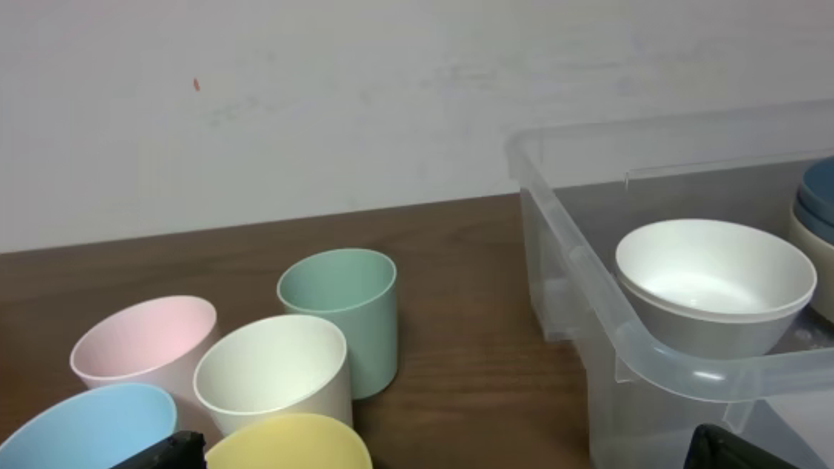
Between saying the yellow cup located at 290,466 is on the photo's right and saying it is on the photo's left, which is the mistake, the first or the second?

the first

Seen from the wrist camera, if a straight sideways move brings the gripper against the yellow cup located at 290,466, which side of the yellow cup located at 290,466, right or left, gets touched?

right

